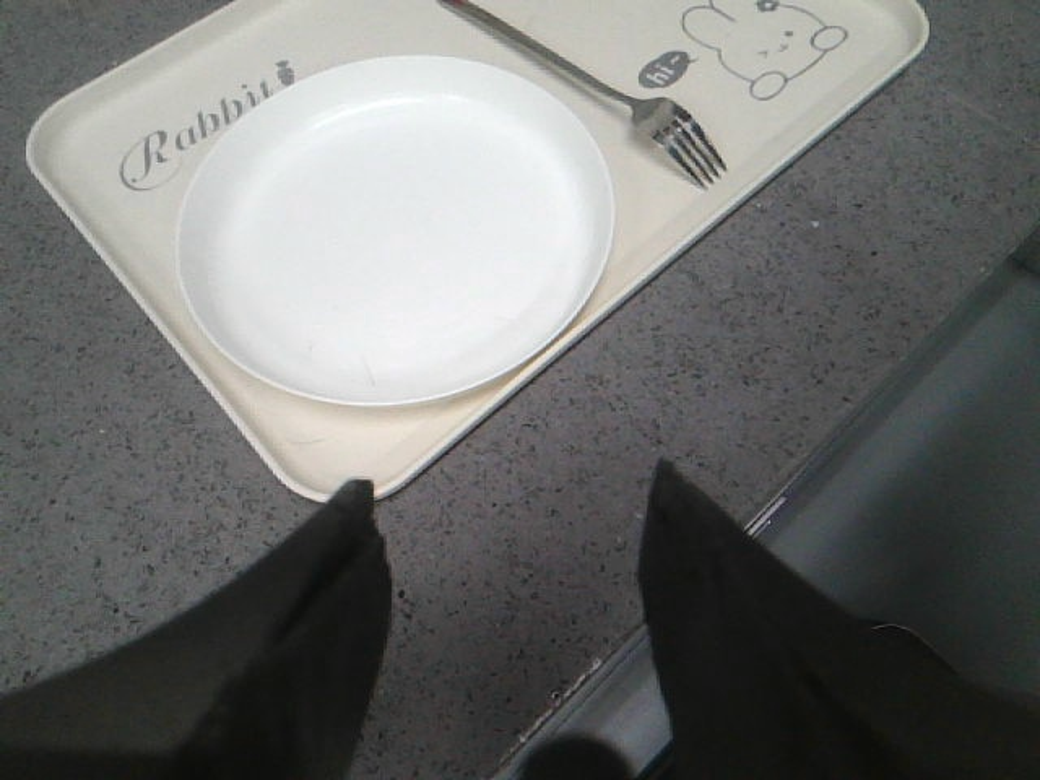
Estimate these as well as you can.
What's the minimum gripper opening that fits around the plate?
183 mm
